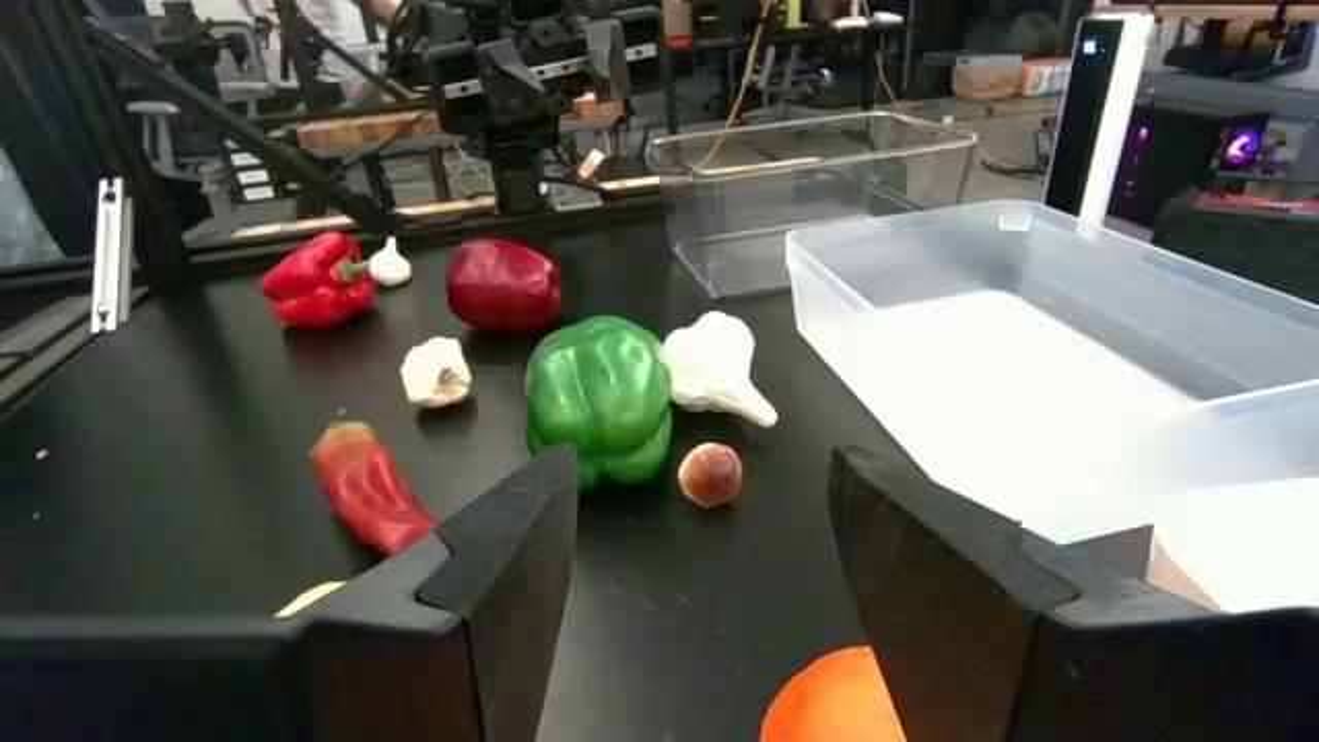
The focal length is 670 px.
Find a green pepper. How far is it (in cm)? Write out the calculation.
Location: (598, 372)
Edge pixels: (599, 318), (599, 477)
Size in the image = 477 - 318 = 159 px
True size ≈ 7.8 cm
Depth = focal length * true size / size in the image = 670 * 7.8 / 159 = 32.9 cm
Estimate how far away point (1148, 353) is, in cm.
38.2
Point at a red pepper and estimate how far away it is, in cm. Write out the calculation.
Location: (318, 287)
Edge pixels: (274, 306), (363, 262)
Size in the image = sqrt((363 - 274)^2 + (306 - 262)^2) = 99 px
True size ≈ 7.5 cm
Depth = focal length * true size / size in the image = 670 * 7.5 / 99 = 50.8 cm
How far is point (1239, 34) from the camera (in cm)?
311.5
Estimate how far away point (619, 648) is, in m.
0.253
